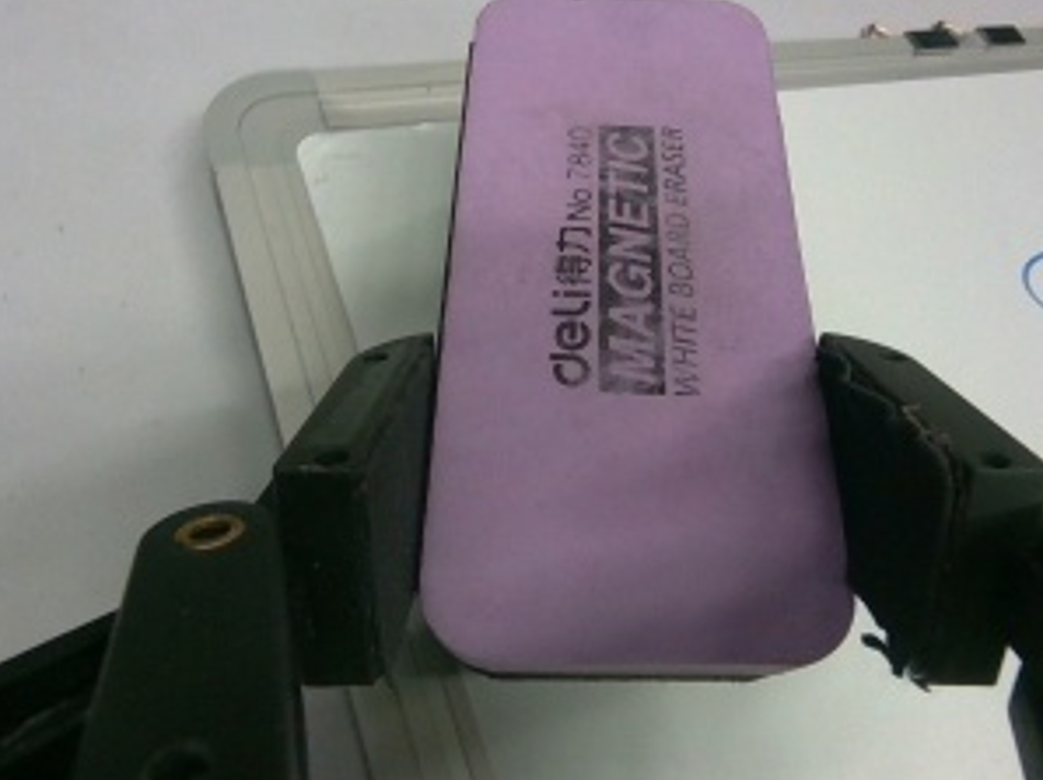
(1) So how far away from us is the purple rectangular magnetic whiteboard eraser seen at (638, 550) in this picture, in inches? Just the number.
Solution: 3.3
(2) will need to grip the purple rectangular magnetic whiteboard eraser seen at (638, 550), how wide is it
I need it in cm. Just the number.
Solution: 4.7
